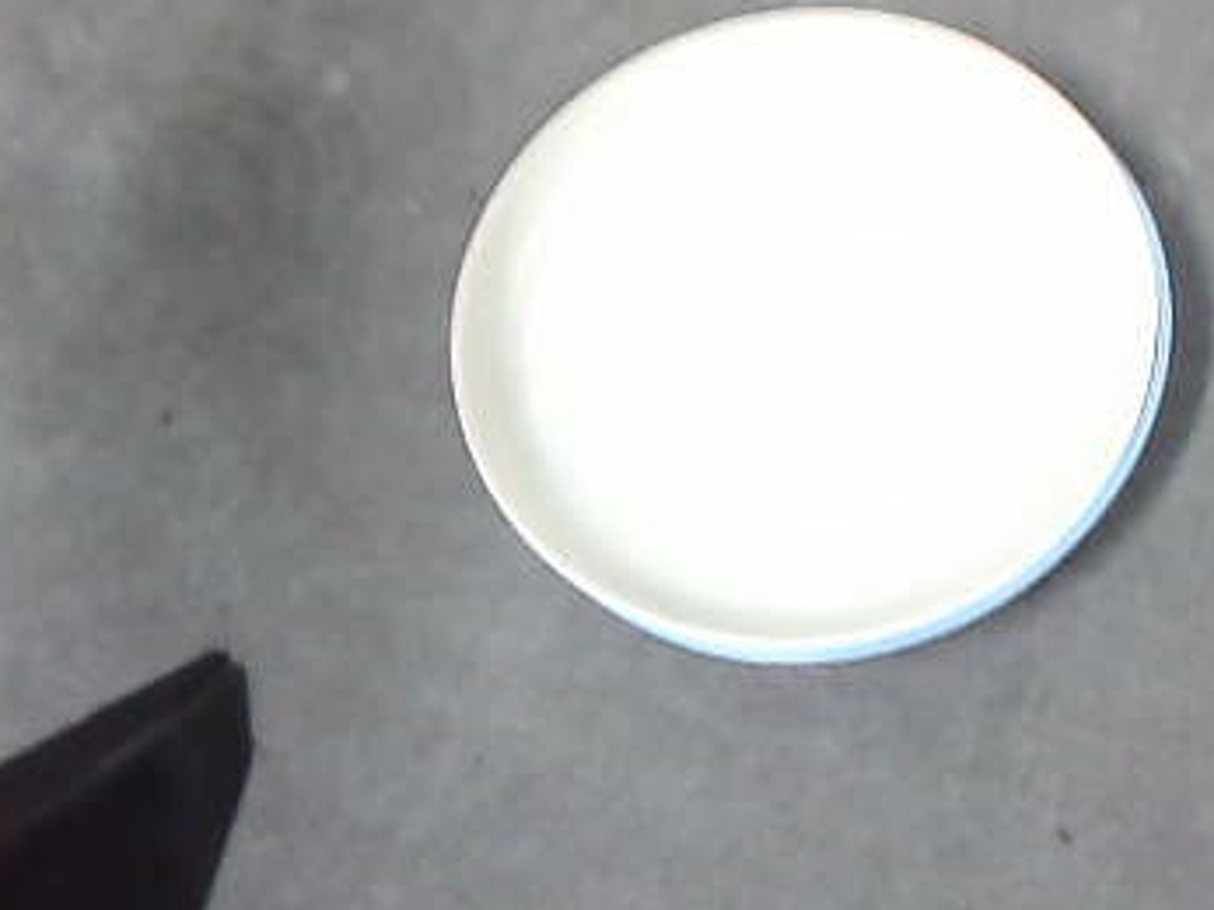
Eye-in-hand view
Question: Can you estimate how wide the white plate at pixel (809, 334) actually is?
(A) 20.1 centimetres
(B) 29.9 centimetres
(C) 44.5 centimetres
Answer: A

